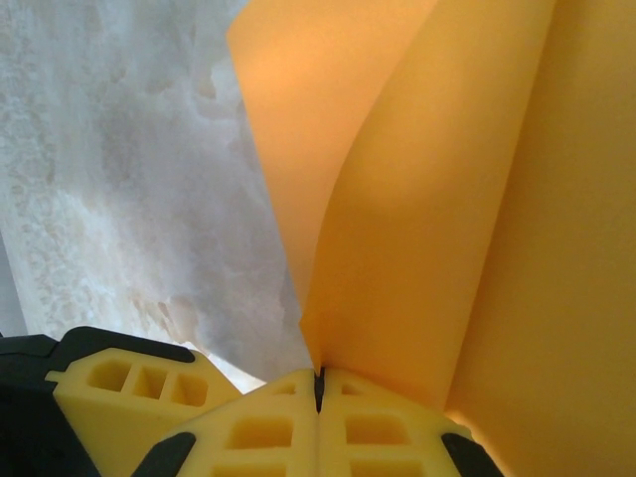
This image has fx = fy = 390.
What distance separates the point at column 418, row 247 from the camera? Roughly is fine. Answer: approximately 9 centimeters
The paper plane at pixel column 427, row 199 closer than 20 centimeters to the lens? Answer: yes
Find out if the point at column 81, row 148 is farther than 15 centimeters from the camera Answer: yes
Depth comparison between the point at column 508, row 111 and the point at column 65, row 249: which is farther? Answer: the point at column 65, row 249
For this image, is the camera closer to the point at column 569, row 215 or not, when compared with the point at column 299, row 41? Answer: yes
